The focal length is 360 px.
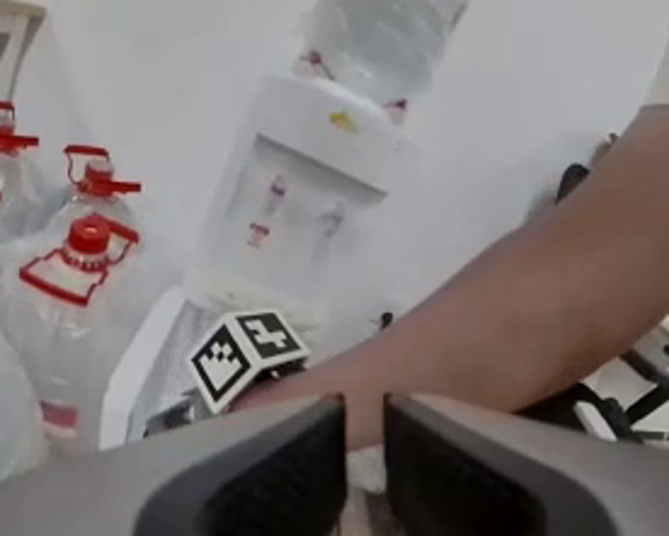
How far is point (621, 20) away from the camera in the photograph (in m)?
0.731

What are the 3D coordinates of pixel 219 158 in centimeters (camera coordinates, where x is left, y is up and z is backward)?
(27.6, 25.4, -82.6)

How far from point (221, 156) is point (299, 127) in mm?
343

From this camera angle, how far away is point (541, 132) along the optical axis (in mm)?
878

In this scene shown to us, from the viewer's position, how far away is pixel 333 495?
4.25 inches

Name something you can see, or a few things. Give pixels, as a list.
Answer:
- water dispenser (309,166)

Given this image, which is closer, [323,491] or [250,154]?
[323,491]

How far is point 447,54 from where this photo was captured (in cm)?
77.3

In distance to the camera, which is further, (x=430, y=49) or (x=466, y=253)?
(x=466, y=253)

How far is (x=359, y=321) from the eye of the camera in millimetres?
1092

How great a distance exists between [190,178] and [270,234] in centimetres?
32.8

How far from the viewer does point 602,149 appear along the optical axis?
35.75 inches

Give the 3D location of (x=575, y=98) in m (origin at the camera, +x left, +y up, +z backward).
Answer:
(-0.683, 0.469, -0.836)

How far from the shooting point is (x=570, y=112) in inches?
33.67

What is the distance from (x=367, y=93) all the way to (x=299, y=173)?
7.99 inches

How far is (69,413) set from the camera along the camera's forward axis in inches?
20.41

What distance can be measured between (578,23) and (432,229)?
722 millimetres

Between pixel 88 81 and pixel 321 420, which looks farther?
pixel 88 81
